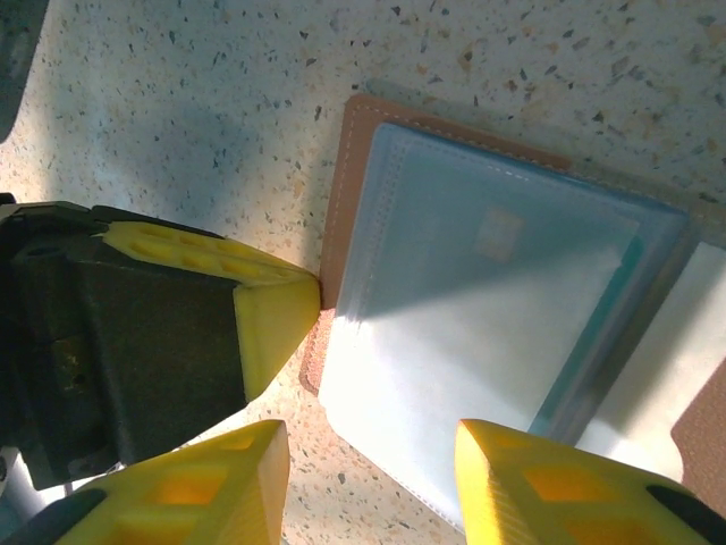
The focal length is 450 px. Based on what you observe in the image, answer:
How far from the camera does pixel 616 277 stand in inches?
3.37

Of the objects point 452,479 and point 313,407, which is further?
point 313,407

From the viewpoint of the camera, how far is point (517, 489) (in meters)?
0.06

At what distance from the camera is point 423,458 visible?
0.410 feet

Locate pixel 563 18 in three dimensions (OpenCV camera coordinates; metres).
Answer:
(0.041, -0.053, 0.091)

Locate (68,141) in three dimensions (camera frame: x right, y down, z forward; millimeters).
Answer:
(-151, -69, 224)

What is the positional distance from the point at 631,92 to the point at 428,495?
11.3 centimetres

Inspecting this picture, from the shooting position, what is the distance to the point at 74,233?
11.3 centimetres

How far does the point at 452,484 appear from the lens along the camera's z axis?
0.12m

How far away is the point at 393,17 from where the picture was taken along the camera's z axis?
4.39 inches

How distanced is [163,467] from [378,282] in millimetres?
68

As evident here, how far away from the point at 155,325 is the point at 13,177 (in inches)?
10.02

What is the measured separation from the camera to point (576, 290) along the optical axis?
90 millimetres

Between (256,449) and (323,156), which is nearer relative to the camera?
(256,449)

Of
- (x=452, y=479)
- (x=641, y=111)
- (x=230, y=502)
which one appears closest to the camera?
(x=230, y=502)

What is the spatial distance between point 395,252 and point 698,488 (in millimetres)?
83

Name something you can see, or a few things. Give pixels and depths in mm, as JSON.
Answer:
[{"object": "pale teal-blue credit card", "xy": [454, 340], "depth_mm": 110}]

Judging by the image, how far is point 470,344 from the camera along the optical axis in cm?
10.8
